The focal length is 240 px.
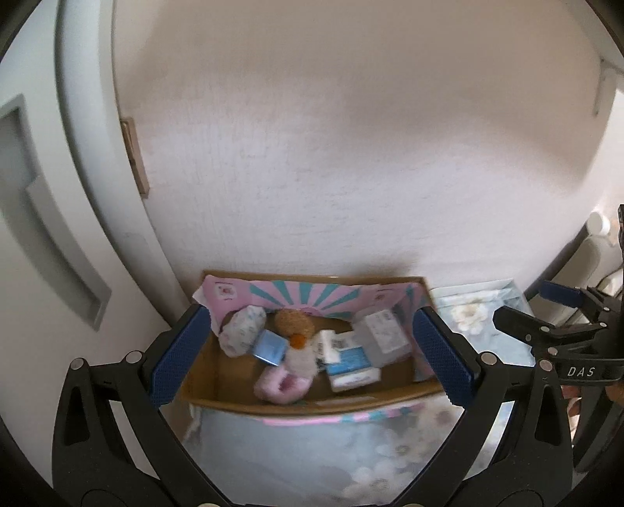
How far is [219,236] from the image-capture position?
0.30 meters

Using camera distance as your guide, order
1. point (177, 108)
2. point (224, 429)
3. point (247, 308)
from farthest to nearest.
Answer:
1. point (247, 308)
2. point (224, 429)
3. point (177, 108)

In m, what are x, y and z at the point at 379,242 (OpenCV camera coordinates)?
(0.080, -0.009, 0.282)

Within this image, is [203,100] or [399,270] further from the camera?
[399,270]

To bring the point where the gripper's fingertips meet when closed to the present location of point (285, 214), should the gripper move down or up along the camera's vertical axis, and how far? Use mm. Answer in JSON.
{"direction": "up", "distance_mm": 74}

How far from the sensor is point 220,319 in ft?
1.07

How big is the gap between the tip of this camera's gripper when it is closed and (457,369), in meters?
0.08

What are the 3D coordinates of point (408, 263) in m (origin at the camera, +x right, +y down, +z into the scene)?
(0.128, 0.019, 0.301)

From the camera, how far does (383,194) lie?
0.24 meters

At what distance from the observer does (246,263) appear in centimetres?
32.6

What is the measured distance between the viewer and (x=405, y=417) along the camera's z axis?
0.886 feet

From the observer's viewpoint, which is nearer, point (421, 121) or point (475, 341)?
point (421, 121)

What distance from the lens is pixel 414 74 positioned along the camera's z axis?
0.493 ft

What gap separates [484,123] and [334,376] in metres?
0.34

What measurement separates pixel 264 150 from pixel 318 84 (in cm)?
8.2

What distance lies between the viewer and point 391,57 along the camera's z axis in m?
0.14

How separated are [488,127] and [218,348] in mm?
435

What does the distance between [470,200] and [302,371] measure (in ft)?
0.94

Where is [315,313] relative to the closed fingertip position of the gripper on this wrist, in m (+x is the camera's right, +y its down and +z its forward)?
(0.005, 0.063, 0.228)

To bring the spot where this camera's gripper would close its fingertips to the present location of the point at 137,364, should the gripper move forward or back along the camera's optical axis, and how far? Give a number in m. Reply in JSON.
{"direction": "back", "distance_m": 0.073}

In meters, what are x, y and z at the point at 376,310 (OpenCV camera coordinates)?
(0.095, 0.090, 0.343)

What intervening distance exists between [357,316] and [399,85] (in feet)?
1.00

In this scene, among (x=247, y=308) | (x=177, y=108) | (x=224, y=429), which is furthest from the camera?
(x=247, y=308)

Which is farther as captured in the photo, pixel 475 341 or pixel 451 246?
pixel 475 341

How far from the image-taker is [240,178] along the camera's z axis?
0.783 feet

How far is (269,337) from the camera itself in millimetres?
307

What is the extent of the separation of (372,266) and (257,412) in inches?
8.86
